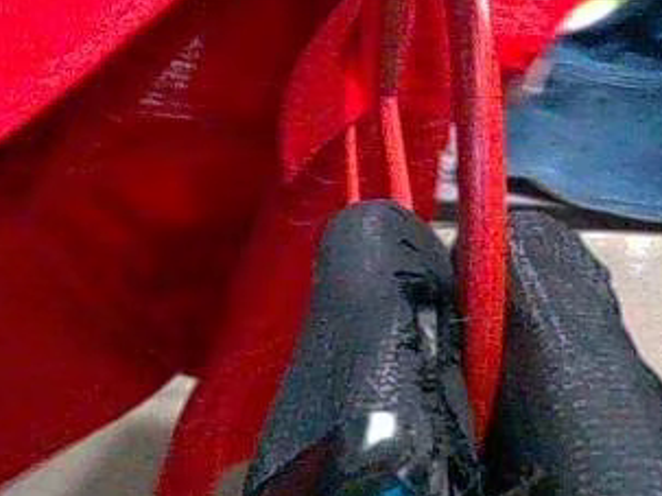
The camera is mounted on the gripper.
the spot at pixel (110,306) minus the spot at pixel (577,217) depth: -23.1 cm
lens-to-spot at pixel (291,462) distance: 6.3 cm
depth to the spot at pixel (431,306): 7.0 cm
